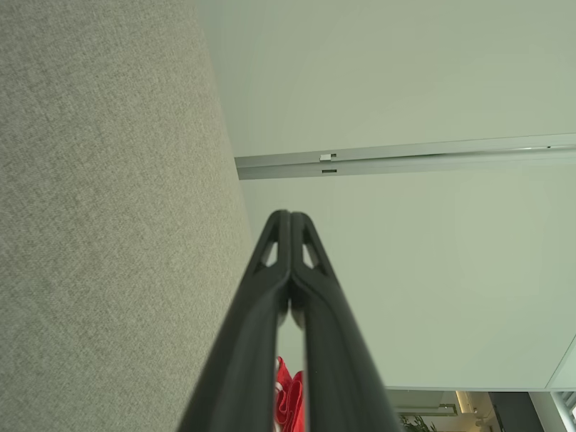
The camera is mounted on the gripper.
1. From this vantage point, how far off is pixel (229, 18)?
approximately 58.8 centimetres
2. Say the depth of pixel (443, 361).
approximately 112.6 centimetres
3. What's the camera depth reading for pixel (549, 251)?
approximately 84.8 centimetres
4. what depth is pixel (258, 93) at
approximately 67.3 centimetres
